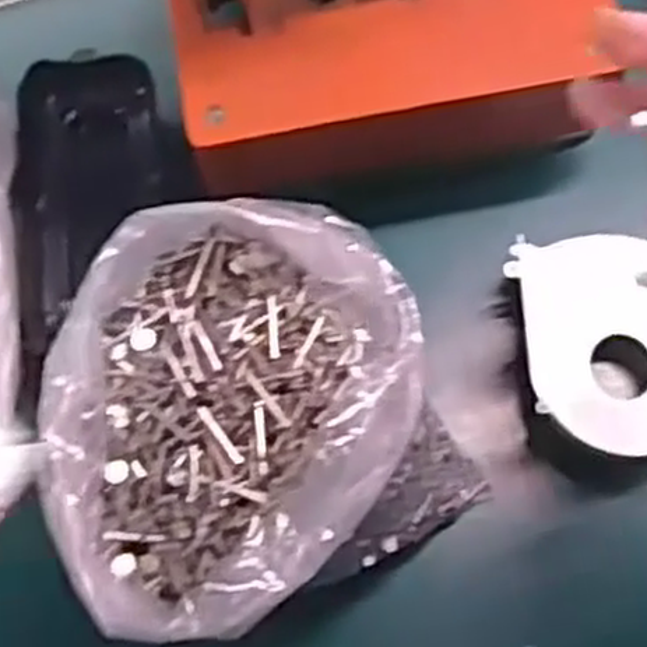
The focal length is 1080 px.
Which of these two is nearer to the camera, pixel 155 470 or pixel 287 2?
pixel 155 470

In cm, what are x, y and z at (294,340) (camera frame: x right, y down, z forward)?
(-0.8, 0.4, 31.1)

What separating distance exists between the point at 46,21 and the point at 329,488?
0.822 feet

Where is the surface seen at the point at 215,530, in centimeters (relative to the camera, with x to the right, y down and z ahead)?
(-2.8, 5.5, 29.5)

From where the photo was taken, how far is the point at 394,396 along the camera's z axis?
0.297 m

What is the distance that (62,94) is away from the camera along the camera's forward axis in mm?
418

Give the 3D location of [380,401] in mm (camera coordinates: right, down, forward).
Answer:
(16, 21, 293)

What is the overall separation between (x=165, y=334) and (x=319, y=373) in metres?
0.047

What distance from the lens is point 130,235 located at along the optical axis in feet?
0.967

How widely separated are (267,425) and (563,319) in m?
0.126

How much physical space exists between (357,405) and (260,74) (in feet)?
0.419

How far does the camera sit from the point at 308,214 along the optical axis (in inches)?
12.01

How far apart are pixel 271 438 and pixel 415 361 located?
0.045 meters

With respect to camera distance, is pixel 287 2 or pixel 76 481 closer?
pixel 76 481

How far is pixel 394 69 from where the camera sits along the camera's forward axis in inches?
13.98

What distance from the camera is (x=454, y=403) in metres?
0.450

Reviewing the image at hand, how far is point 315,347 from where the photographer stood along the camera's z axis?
30.7cm

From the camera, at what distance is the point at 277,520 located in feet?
0.941

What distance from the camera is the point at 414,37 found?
356 millimetres

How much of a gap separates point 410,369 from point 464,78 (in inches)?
4.30
